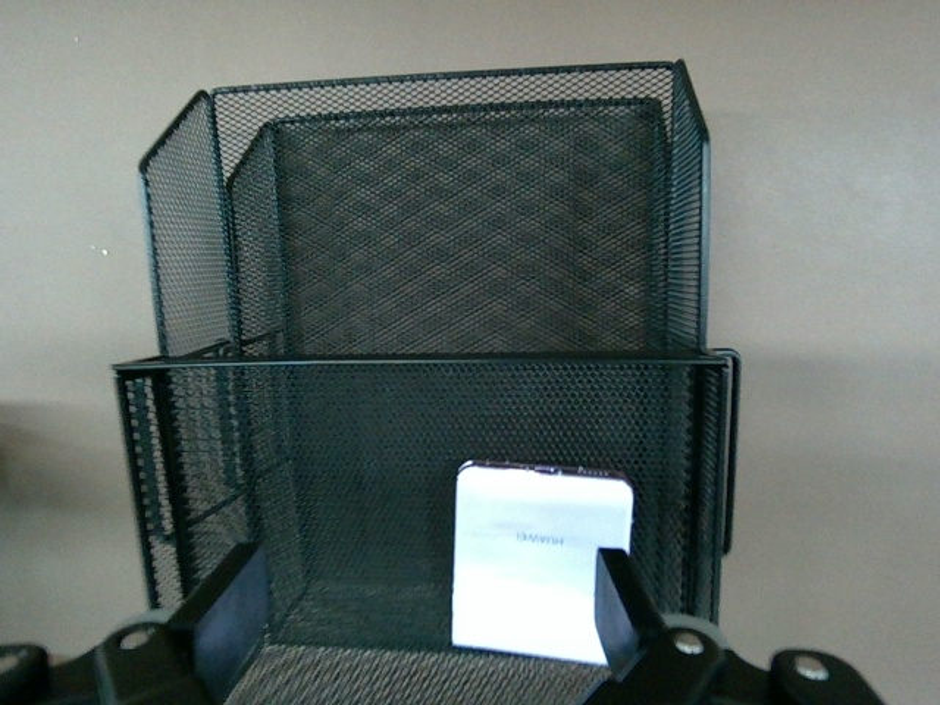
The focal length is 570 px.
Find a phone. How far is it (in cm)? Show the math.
Position in the image: (533, 525)
Endpoints: (530, 654), (547, 464)
Span in pixels = √((547 - 530)² + (654 - 464)²) = 191 px
Physical span ≈ 8.5 cm
Depth = focal length · physical span / span in pixels = 570 · 8.5 / 191 = 25.4 cm
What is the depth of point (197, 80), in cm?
36.5
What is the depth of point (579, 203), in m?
0.35
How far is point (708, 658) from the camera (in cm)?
10.1
